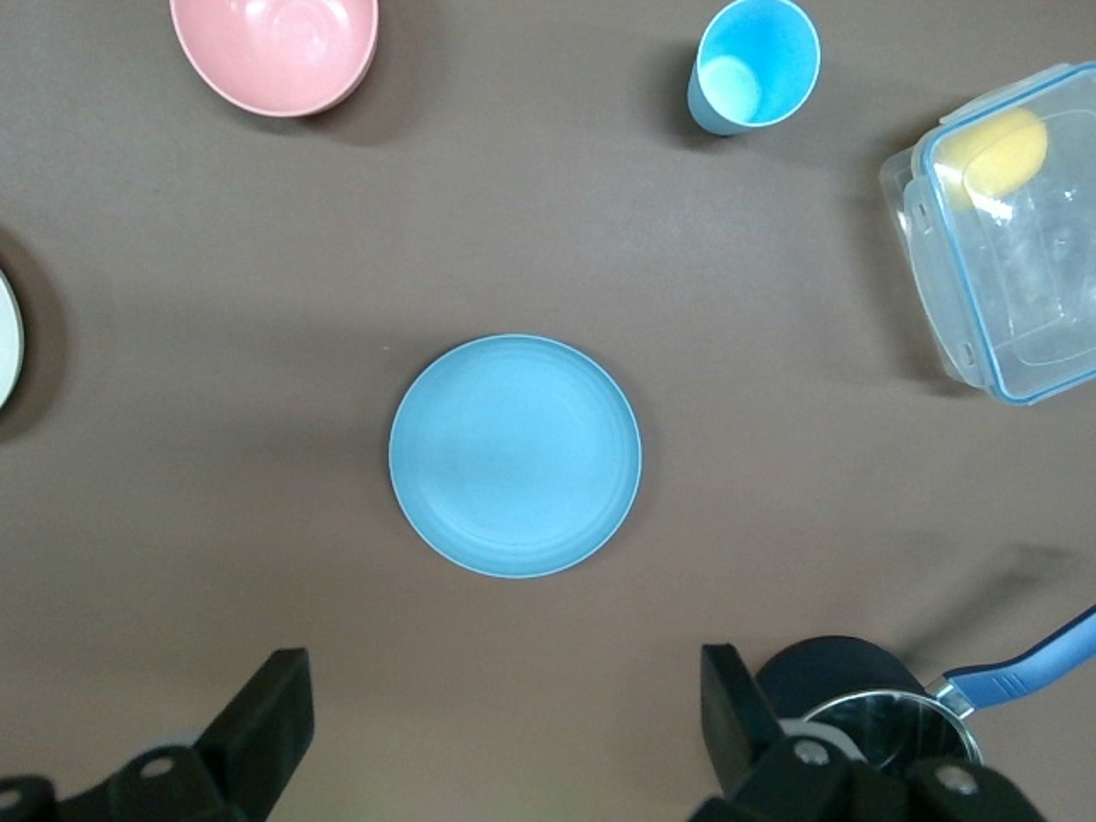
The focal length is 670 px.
Q1. Is the blue plate at [516, 454] more than 10 cm wide, edge to edge?
A1. yes

Q2. Depth estimate for the pink plate at [279, 59], please. Answer in cm.
A2. 47.8

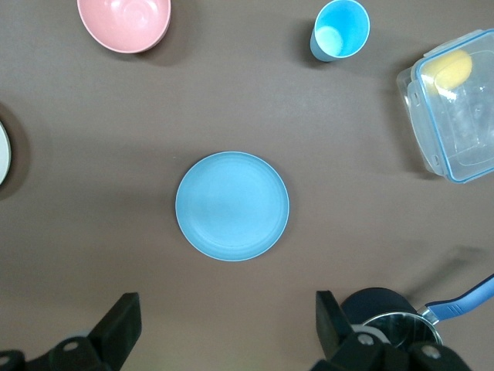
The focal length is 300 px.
Q3. Depth estimate for the blue plate at [232, 204], please. Answer in cm.
A3. 54.2

